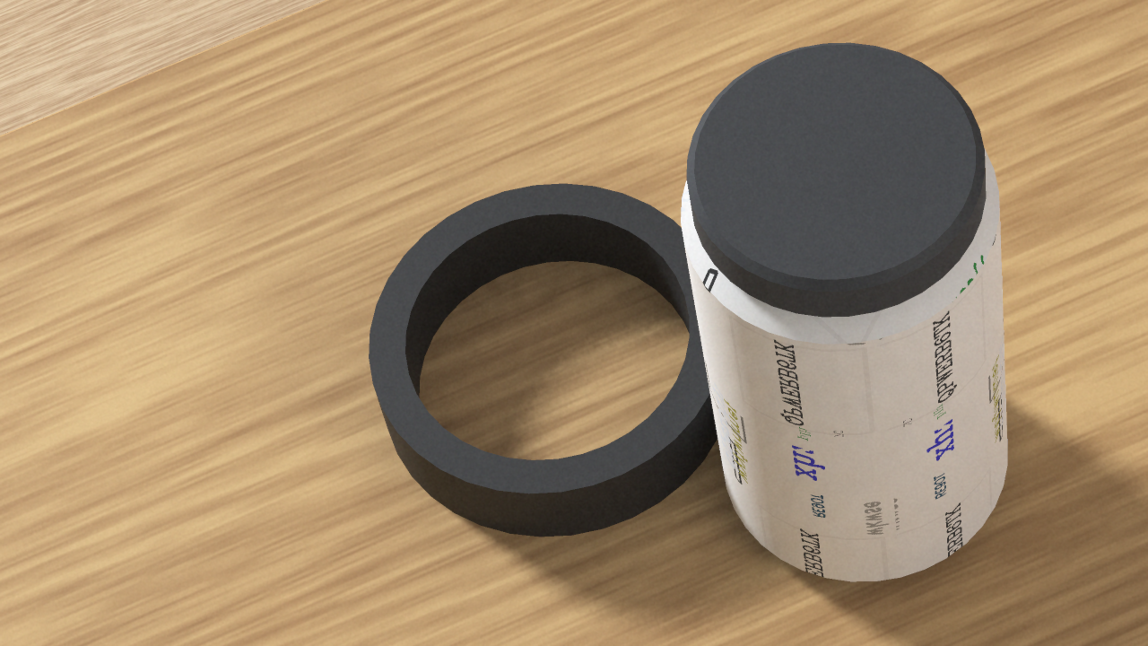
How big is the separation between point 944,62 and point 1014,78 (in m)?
0.020

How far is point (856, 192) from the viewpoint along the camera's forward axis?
82.1cm

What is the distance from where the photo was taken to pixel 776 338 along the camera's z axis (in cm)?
82.9

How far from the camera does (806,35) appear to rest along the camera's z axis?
102.4 centimetres

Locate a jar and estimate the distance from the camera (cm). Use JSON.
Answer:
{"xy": [850, 309], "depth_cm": 81.7}

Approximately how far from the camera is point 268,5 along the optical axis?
7.283 feet

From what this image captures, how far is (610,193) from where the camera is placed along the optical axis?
97.6 centimetres

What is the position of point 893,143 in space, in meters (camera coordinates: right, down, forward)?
(0.073, -0.041, 0.827)

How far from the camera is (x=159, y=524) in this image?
96.7cm

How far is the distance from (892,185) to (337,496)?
0.212 meters

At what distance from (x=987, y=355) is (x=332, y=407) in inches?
7.90

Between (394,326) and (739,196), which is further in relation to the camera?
(394,326)

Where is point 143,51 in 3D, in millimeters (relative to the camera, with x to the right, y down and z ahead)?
(-264, -167, 2213)

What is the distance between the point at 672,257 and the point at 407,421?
0.084 m

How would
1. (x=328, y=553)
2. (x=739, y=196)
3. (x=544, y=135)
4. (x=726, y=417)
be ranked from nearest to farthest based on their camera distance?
(x=739, y=196), (x=726, y=417), (x=328, y=553), (x=544, y=135)

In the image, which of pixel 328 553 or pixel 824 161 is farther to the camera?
pixel 328 553

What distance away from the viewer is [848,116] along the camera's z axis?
0.832 metres

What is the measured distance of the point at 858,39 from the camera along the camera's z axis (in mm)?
1021
